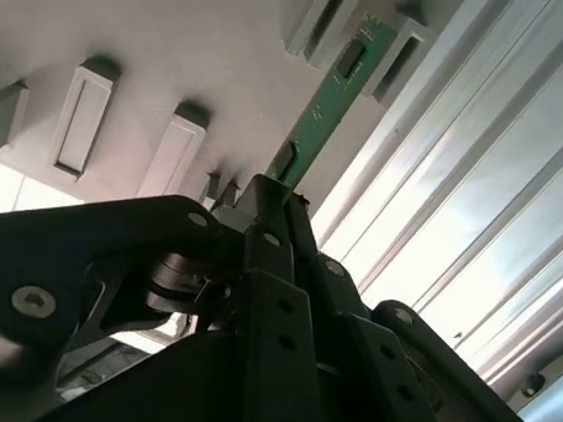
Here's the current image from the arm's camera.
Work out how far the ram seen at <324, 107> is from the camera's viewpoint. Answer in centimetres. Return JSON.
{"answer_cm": 16.6}
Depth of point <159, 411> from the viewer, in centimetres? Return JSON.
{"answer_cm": 6.7}
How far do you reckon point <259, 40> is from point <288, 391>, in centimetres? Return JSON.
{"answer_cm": 18.5}
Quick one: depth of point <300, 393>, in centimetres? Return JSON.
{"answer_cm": 7.4}
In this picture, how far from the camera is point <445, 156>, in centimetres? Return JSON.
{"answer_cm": 26.2}
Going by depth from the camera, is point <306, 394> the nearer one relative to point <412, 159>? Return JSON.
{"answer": true}
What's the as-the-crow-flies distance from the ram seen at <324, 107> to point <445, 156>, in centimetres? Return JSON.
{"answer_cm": 11.9}
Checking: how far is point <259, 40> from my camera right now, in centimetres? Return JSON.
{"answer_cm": 22.5}
